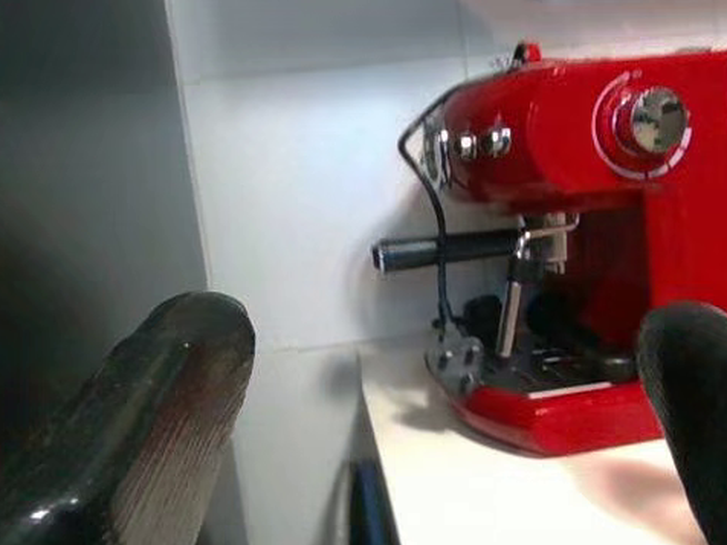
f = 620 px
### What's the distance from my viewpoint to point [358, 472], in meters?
0.646 m

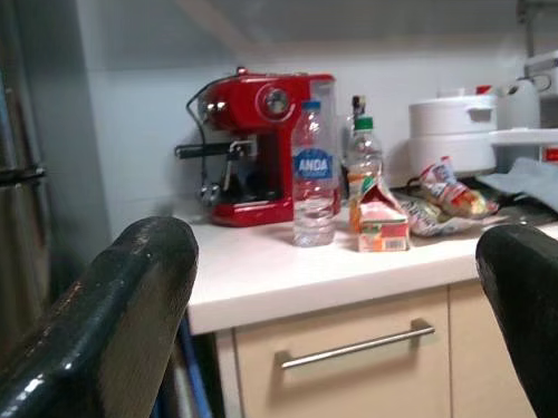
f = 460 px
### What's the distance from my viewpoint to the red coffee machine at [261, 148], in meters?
0.913 m

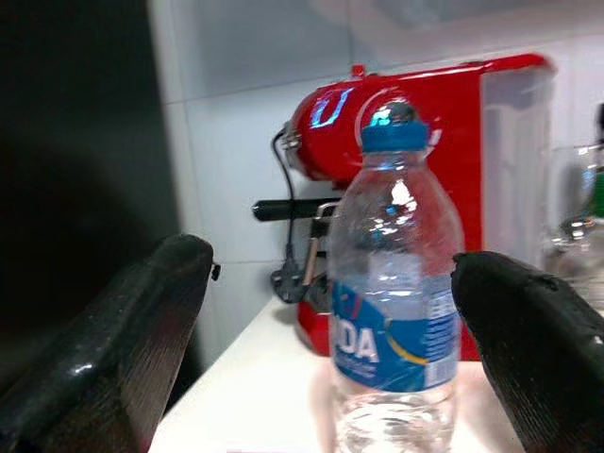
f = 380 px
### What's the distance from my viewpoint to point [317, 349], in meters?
0.399 m

